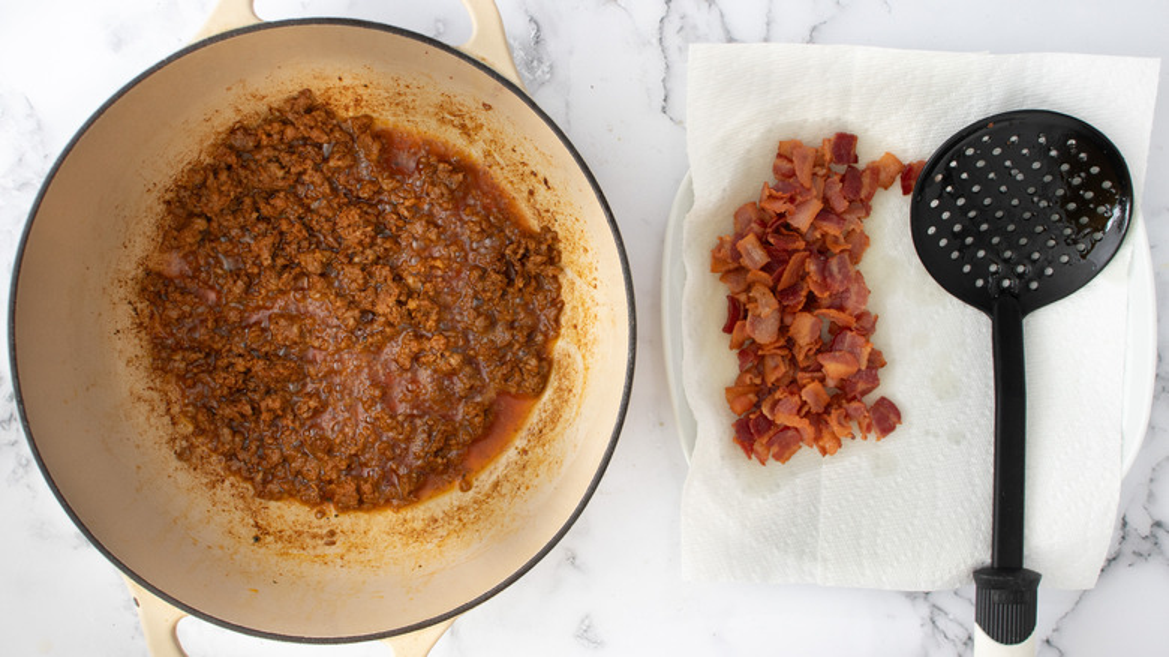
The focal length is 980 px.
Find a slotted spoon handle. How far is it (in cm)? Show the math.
Location: (1010, 468)
Endpoints: (1007, 651), (1010, 294)
Apparent size = sqrt((1010 - 1007)^2 + (651 - 294)^2) = 357 px
Actual size: about 16.8 cm
Depth = focal length * actual size / apparent size = 980 * 16.8 / 357 = 46.1 cm
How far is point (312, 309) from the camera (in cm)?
49.9
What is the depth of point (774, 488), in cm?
47.3
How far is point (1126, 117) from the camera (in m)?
0.465
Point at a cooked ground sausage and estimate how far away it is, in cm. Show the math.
Location: (343, 309)
Endpoints: (143, 276), (553, 339)
Apparent size = sqrt((553 - 143)^2 + (339 - 276)^2) = 415 px
Actual size: about 21.1 cm
Depth = focal length * actual size / apparent size = 980 * 21.1 / 415 = 49.8 cm
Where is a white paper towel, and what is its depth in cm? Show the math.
Location: (916, 332)
Endpoints: (893, 53), (916, 588)
Apparent size = sqrt((916 - 893)^2 + (588 - 53)^2) = 535 px
Actual size: about 25.9 cm
Depth = focal length * actual size / apparent size = 980 * 25.9 / 535 = 47.4 cm
